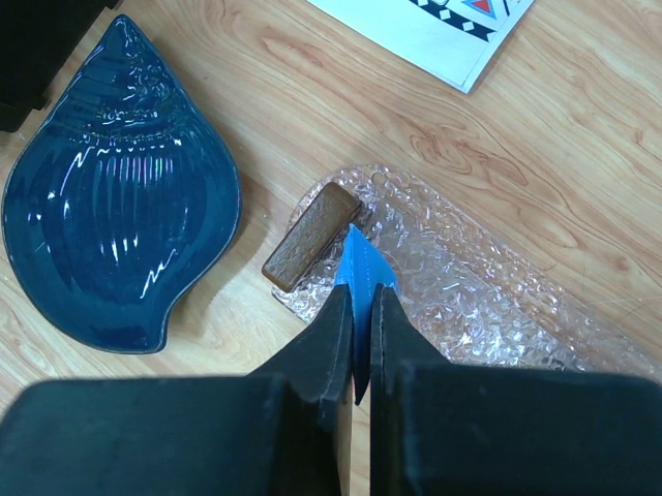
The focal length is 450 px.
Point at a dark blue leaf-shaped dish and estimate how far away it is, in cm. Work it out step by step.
Location: (122, 196)
Edges: (47, 318), (191, 101)
Size in pixels = sqrt((191 - 47)**2 + (318 - 101)**2) = 260 px
Physical size ~ 16.9 cm
Distance = focal length * physical size / size in pixels = 450 * 16.9 / 260 = 29.2 cm
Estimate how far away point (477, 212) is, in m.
0.29
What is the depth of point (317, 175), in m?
0.30
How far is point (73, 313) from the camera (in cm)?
28.6
